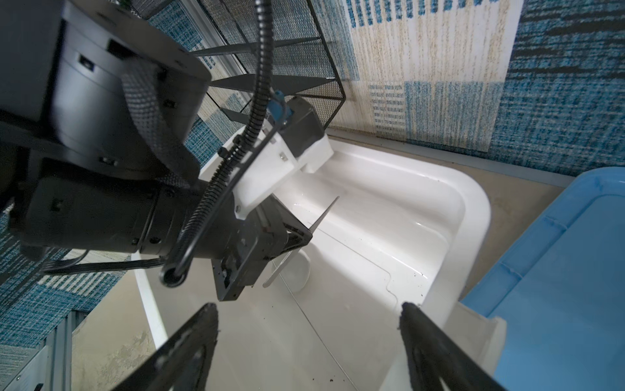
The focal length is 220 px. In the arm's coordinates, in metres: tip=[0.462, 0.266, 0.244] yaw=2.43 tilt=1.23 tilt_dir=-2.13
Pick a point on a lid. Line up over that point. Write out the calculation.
Lid: pixel (558, 270)
Where the gripper would land: (385, 370)
Offset right in the image ~ 0.194 m
Offset up in the image ~ 0.069 m
Image right, in the arm's axes = (cos(yaw), sin(yaw)) = (cos(2.43), sin(2.43)) = (-0.757, 0.653)
Image up, in the arm's axes = (-sin(yaw), cos(yaw)) = (-0.653, -0.757)
Move = offset right * image right + offset up * image up = 0.194 * (-0.757, 0.653) + 0.069 * (-0.653, -0.757) = (-0.192, 0.074) m
New position = tip + move = (0.462, 0.266) + (-0.192, 0.074) = (0.270, 0.340) m
Distance to move = sqrt((-0.192)**2 + 0.074**2) = 0.206 m
Lined up before moving (within 0.02 m)? 0.206 >= 0.02, so no
